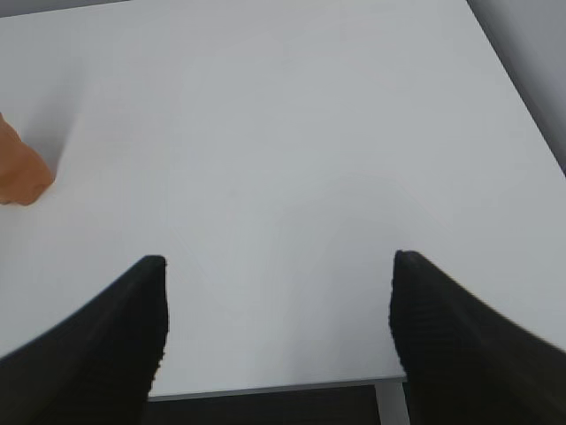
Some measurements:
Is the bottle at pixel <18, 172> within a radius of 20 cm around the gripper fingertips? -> No.
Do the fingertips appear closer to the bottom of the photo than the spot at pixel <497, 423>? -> No.
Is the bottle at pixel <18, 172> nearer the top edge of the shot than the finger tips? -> Yes.
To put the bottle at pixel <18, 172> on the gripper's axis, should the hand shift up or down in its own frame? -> Down.
